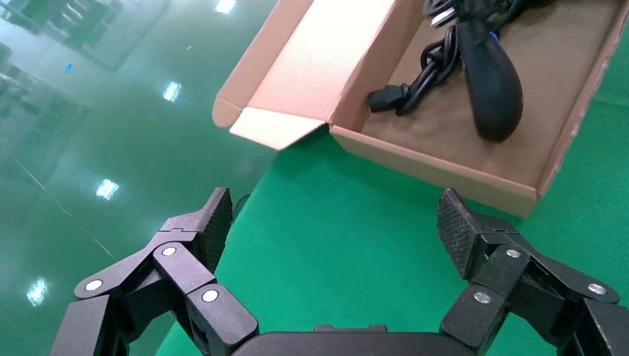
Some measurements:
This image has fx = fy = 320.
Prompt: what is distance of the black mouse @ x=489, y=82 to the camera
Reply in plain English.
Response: Roughly 24.8 cm.

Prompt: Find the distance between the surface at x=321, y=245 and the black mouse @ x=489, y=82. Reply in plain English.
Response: Best guess: 20.0 cm.

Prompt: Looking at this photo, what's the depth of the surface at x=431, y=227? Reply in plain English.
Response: That's 27.9 cm.

